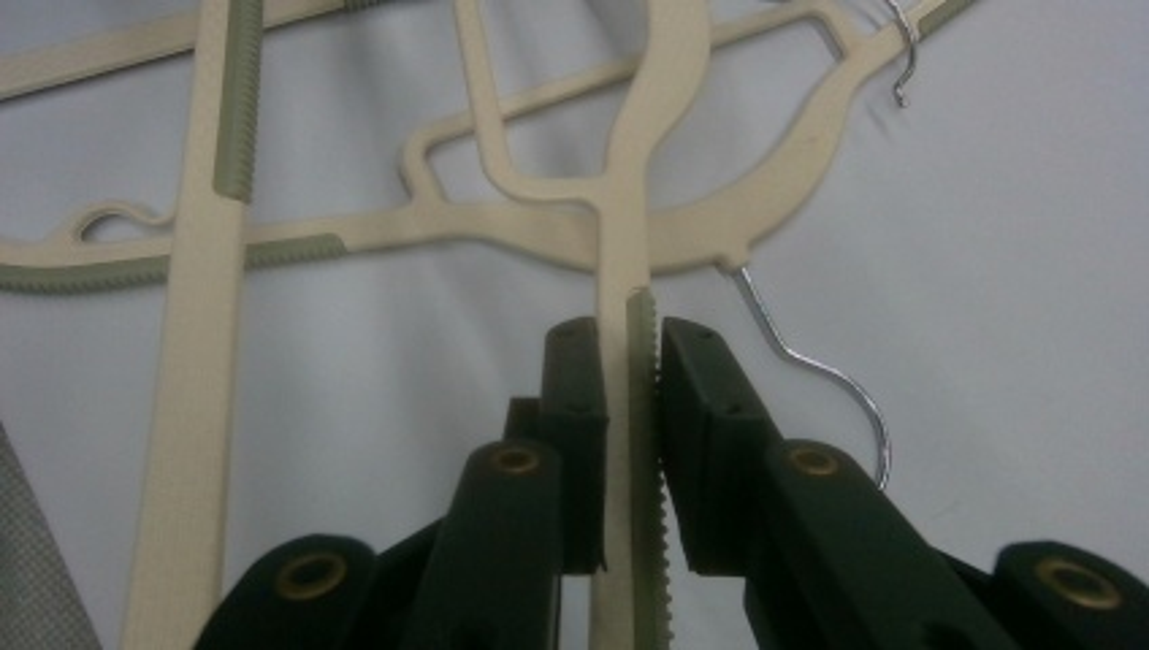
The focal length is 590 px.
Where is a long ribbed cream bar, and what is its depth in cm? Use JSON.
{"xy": [174, 597], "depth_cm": 7.9}
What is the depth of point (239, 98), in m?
0.104
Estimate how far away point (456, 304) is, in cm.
16.3
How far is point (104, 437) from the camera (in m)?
0.145
